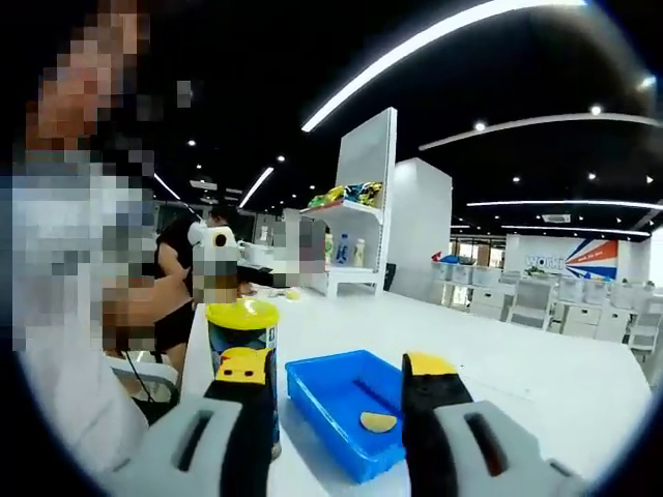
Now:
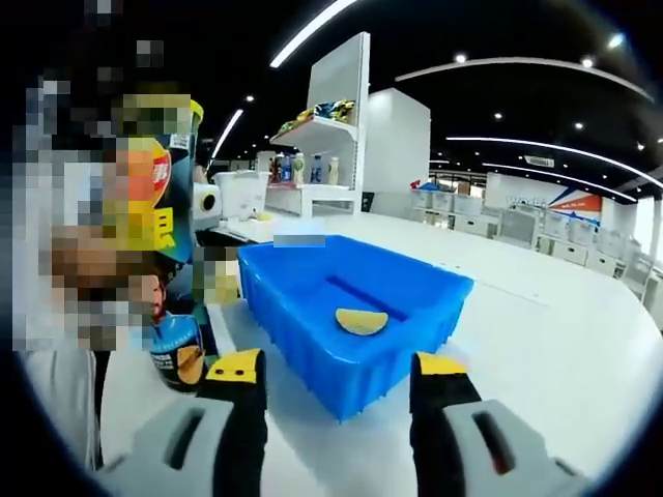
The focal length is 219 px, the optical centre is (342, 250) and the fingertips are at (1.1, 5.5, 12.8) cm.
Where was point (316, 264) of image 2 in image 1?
[345, 371]
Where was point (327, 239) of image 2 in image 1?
[354, 355]
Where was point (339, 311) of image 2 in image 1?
[362, 414]
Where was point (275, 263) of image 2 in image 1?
[314, 372]
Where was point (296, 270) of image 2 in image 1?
[330, 376]
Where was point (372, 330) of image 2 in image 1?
[385, 429]
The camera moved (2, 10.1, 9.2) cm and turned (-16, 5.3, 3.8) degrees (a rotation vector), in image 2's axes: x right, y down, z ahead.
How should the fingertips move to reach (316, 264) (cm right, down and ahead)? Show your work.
Same point in image 1: (345, 371)
Lens distortion: too large to triangulate
Depth by eye ~ 32.9 cm
Right of the camera = (x - centre x) * depth / focal length = (316 - 342) * 32.9 / 219 = -3.9 cm
Down from the camera = (y - centre y) * depth / focal length = (264 - 250) * 32.9 / 219 = 2.1 cm
Offset = (right, down, depth) - fingertips = (-3.9, 2.1, 32.9) - (1.1, 5.5, 12.8) = (-5.0, -3.4, 20.1) cm
Between the fingers? no
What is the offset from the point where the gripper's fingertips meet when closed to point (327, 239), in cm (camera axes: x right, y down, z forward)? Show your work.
Same point in image 1: (354, 355)
Lens distortion: too large to triangulate
Depth by eye ~ 33.3 cm
Right of the camera = (x - centre x) * depth / focal length = (327 - 342) * 33.3 / 219 = -2.3 cm
Down from the camera = (y - centre y) * depth / focal length = (239 - 250) * 33.3 / 219 = -1.7 cm
Offset = (right, down, depth) - fingertips = (-2.3, -1.7, 33.3) - (1.1, 5.5, 12.8) = (-3.4, -7.2, 20.5) cm
Between the fingers? no
